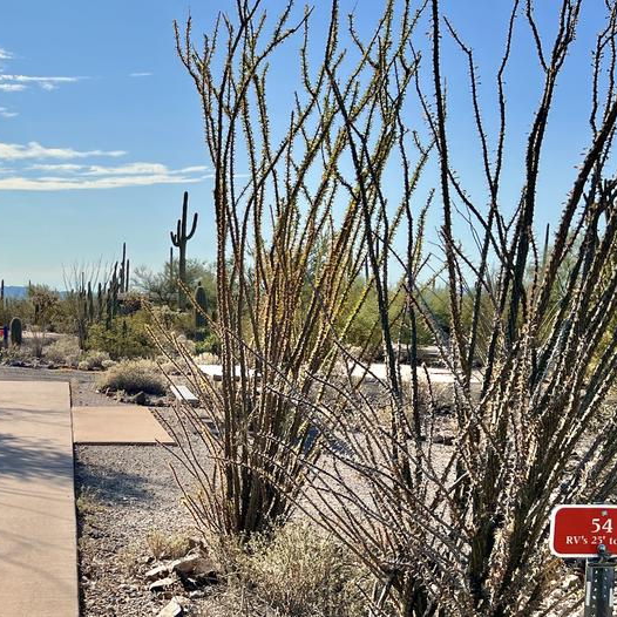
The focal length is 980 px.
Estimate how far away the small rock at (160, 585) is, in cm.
537.9
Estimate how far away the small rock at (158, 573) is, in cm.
557.0
